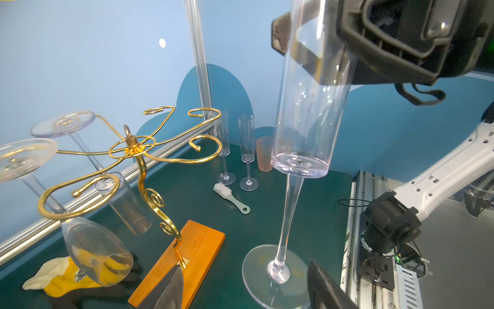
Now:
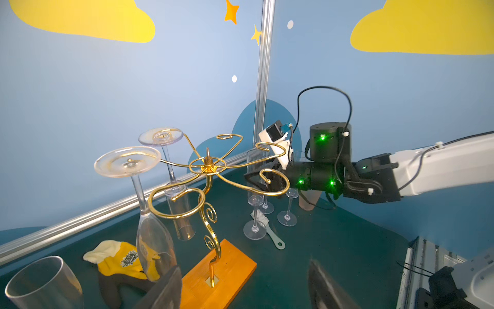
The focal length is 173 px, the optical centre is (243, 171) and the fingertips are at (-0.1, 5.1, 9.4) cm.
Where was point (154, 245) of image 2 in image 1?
[96, 250]
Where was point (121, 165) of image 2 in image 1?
[2, 169]
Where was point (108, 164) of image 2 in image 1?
out of view
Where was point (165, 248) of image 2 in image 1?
[112, 249]
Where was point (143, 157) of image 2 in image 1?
[33, 153]
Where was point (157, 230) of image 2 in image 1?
[92, 235]
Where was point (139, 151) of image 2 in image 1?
[25, 146]
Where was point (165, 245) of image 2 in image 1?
[111, 246]
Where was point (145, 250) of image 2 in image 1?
[87, 258]
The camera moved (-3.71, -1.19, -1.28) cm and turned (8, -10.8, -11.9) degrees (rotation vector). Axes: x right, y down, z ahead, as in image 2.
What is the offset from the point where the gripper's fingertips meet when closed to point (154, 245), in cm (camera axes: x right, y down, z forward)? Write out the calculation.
Same point in image 1: (96, 250)
Lens distortion: small
With the camera's turn undone = (96, 250) rotated by (-8, 10.8, 11.9) degrees = (125, 240)
Parallax in x = 125 - 154 = -29 px
Pixels from centre = 125 - 243 = -118 px
Depth = (focal length · move right - pixels from centre · move ahead) / parallax = (173 · (-3.71) - (-118) · (-1.28)) / (-29) = (-641.83 - 151.04) / (-29) = -792.87 / (-29) = 27.3 cm
Right of the camera ≈ -13.9 cm
Down from the camera ≈ 10.6 cm
From the fingertips = (right, down, depth) - fingertips = (-13.9, 10.6, 27.3) - (-0.1, 5.1, 9.4) = (-13.8, 5.5, 17.9) cm
Would the fingertips close on that exact spot? no
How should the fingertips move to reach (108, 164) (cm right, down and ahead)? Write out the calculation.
Same point in image 1: out of view, so can't triangulate
Depth by eye ≈ 20.1 cm
Right of the camera = (x - centre x) · depth / focal length = (108 - 243) · 20.1 / 173 = -15.7 cm
Down from the camera = (y - centre y) · depth / focal length = (164 - 171) · 20.1 / 173 = -0.8 cm
From the fingertips = (right, down, depth) - fingertips = (-15.7, -0.8, 20.1) - (-0.1, 5.1, 9.4) = (-15.6, -5.9, 10.7) cm
Would the fingertips close on that exact spot? no
